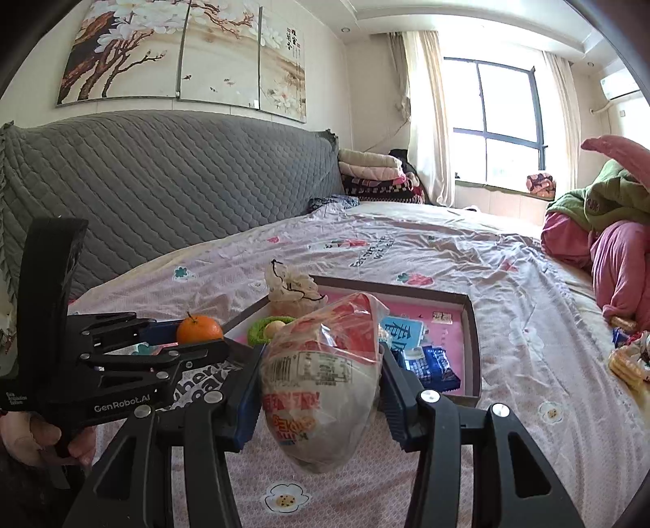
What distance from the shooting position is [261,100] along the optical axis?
1.247 metres

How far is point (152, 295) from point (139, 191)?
427mm

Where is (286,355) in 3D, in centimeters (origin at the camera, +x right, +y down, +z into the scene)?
(-1.3, 2.5, 8.5)

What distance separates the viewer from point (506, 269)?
484 millimetres

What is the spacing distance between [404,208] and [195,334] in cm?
150.0

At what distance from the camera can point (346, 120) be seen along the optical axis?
236.5 cm

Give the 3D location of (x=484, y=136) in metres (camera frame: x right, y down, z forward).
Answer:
(2.175, -1.983, 2.381)

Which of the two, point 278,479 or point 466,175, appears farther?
point 466,175

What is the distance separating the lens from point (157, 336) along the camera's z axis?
167 millimetres

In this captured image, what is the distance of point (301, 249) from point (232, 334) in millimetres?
381

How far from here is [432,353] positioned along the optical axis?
0.748ft

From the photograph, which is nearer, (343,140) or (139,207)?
(139,207)

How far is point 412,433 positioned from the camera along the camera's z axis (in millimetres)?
62

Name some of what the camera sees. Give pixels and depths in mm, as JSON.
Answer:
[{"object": "crinkly plastic-wrapped snack bag", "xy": [321, 390], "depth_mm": 76}, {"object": "grey quilted headboard", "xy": [163, 191], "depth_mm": 676}]

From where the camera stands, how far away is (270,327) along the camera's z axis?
299 millimetres

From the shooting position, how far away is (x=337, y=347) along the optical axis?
8.7 centimetres

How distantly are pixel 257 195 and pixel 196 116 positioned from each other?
1.589ft

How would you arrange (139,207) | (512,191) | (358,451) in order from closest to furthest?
(358,451) < (139,207) < (512,191)
